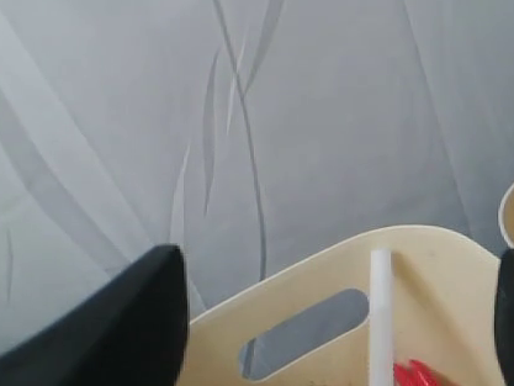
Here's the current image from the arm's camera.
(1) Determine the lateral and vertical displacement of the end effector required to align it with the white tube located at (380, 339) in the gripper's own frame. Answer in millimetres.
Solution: Right 20 mm, down 130 mm
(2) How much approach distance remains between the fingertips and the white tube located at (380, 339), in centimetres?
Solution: 14.1 cm
